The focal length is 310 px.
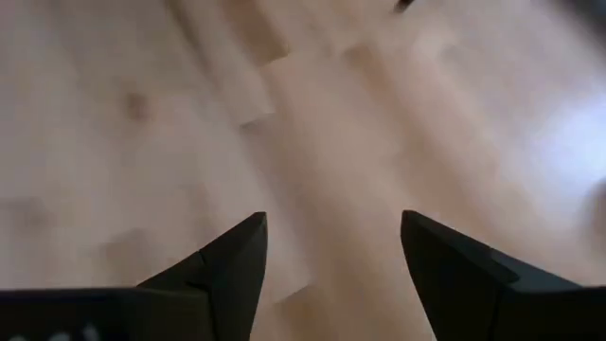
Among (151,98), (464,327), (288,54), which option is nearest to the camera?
(464,327)

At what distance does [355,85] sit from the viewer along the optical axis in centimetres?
29.6

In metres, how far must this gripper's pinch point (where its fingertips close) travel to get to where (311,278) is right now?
0.140

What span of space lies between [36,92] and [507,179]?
1.396 ft

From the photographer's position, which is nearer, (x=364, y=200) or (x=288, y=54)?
(x=364, y=200)

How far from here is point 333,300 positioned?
0.230 meters

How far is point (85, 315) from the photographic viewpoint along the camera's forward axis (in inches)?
1.40

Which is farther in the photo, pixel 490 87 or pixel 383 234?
pixel 490 87

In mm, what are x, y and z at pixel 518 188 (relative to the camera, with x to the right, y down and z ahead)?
(188, 14, 276)

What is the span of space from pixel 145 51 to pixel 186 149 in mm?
112

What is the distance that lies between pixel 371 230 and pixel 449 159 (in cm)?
10.0

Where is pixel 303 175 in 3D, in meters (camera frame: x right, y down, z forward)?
(-0.005, 0.003, 0.261)

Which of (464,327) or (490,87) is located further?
(490,87)

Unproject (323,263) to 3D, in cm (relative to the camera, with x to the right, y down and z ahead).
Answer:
(1.1, 7.1, 23.8)

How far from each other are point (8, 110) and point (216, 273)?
12.46 inches

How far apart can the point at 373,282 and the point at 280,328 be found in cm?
7.7

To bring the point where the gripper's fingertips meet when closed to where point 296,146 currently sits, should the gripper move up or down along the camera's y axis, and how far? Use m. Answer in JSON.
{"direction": "up", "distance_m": 0.041}

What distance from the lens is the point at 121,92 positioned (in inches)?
10.80

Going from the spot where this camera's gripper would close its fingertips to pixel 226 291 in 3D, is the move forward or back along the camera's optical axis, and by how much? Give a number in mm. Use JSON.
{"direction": "back", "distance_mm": 43}

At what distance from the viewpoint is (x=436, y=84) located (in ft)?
0.999

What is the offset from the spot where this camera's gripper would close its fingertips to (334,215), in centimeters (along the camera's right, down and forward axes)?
(1.0, 1.7, 14.3)

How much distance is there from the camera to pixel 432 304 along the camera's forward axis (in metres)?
0.086

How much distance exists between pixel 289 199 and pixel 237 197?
0.138ft

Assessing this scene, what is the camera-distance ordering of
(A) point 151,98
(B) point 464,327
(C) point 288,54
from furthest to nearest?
(C) point 288,54 > (A) point 151,98 > (B) point 464,327

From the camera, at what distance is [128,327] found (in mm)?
36

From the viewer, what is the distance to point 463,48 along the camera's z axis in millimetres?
323

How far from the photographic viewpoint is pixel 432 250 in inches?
3.31
